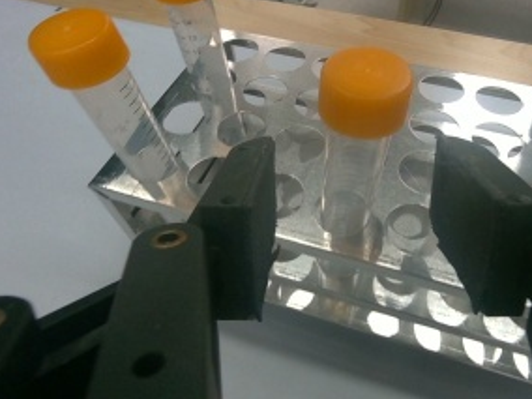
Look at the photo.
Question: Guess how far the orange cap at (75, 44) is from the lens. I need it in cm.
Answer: 9.8

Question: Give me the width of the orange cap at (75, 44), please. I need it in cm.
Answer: 2.0

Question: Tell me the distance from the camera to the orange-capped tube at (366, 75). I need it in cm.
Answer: 8.8

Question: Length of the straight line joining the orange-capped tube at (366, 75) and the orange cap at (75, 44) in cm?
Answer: 7.1

